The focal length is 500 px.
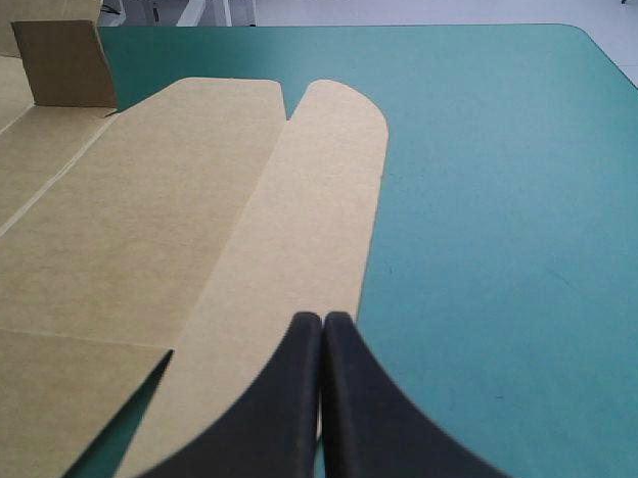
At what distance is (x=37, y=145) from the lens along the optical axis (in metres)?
0.37

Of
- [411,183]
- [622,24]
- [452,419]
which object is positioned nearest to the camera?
[452,419]

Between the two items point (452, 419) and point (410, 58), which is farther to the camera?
point (410, 58)

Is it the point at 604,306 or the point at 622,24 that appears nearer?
the point at 604,306

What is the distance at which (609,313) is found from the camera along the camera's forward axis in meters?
0.27

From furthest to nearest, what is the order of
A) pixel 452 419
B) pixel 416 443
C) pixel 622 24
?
pixel 622 24
pixel 452 419
pixel 416 443

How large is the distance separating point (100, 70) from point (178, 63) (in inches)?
4.43

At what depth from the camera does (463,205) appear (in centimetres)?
33.1

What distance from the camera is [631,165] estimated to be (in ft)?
1.19

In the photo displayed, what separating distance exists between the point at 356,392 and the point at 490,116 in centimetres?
37.6

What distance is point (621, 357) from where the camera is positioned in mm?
247

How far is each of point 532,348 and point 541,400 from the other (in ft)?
0.09

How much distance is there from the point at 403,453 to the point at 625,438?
200 millimetres

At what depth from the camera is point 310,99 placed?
42.8cm

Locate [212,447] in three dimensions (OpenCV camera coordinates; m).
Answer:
(-0.014, 0.027, 0.068)

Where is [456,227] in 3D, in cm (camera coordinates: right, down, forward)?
(8.5, -0.7, 31.5)

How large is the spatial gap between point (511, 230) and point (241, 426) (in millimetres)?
274

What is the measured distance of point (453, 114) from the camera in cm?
41.5

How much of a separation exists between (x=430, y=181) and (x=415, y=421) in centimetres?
28.8

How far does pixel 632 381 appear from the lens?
23.9cm

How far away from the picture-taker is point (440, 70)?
1.558 feet

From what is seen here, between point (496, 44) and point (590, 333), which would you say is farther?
point (496, 44)

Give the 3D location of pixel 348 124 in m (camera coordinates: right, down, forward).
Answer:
(0.023, -0.092, 0.398)
